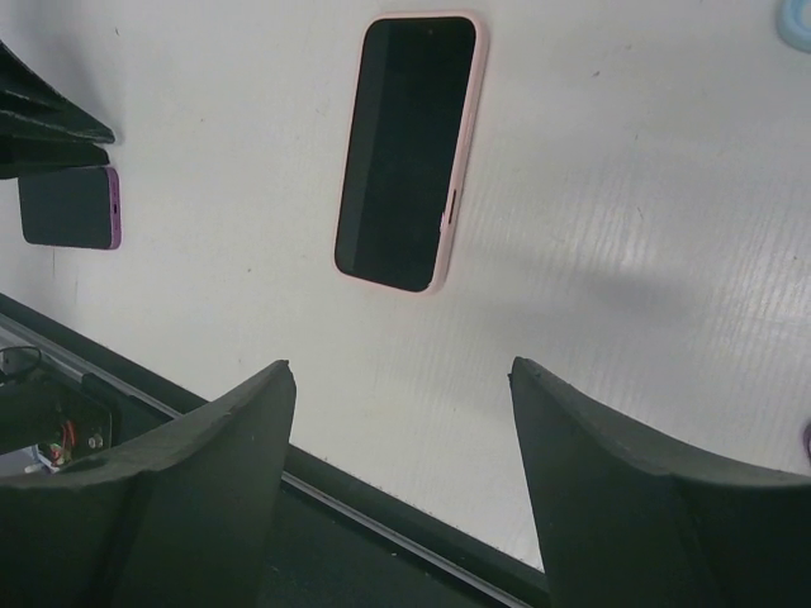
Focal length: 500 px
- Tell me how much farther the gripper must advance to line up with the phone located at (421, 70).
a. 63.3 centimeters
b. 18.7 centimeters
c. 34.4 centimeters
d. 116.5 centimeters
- b
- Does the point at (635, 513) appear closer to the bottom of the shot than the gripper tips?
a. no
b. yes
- b
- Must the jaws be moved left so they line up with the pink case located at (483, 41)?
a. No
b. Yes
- a
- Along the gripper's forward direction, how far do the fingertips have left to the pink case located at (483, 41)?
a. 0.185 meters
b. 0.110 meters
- a
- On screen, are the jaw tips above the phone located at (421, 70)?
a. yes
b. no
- b
